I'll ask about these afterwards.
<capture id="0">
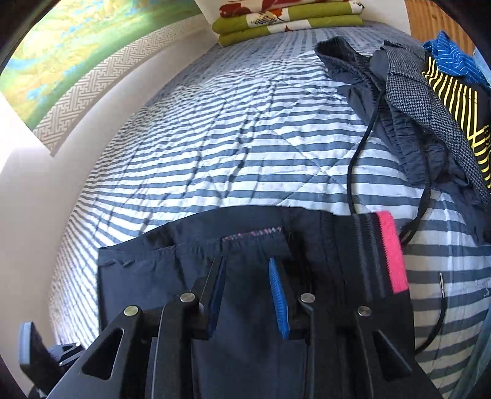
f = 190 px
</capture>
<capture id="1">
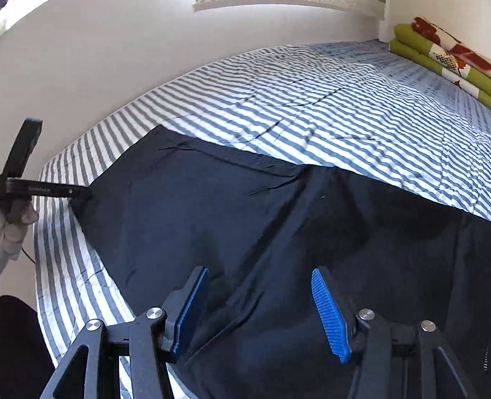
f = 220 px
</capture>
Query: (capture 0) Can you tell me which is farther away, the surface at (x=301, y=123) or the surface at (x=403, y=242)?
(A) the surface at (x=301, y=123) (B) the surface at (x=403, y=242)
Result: A
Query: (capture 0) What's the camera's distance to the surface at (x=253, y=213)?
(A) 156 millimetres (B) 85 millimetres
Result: A
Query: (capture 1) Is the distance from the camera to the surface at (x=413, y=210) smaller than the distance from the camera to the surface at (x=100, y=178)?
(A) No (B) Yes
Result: B
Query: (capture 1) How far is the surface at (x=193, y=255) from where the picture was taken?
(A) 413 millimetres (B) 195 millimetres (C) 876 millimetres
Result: B
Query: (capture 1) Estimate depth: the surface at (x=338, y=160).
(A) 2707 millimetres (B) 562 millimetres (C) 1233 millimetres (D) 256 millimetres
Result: D
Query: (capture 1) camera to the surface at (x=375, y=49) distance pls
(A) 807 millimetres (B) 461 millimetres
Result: A
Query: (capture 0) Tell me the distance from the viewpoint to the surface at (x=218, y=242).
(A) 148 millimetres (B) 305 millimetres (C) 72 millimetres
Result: A
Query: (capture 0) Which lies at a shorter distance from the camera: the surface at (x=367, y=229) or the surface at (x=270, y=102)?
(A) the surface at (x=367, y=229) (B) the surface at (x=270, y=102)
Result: A
